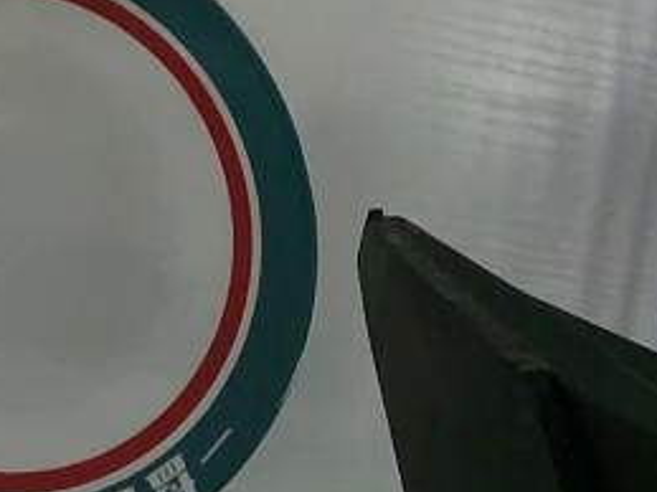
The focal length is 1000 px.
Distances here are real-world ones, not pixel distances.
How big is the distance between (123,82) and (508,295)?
0.664ft

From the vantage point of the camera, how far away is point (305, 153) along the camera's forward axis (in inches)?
11.59

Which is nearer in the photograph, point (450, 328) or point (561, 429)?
point (561, 429)

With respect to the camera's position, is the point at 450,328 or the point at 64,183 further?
the point at 64,183

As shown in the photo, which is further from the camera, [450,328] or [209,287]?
[209,287]

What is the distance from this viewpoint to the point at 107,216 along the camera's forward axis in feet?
0.977

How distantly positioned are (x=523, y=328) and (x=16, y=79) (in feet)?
0.749

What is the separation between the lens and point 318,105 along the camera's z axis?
0.958 ft

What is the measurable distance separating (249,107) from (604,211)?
10.4 centimetres

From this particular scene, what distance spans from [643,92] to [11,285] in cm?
19.3

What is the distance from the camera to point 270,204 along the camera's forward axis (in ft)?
0.972

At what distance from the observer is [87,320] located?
303mm

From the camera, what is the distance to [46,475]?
0.311 m

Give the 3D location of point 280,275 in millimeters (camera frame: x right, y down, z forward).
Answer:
(-15, 8, 299)

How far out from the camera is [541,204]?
295mm

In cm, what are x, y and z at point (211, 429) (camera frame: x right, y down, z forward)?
(-3.6, 5.5, 30.7)

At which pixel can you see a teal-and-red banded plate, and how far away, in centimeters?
[8, 295], 30.2 centimeters

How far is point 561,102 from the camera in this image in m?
0.291
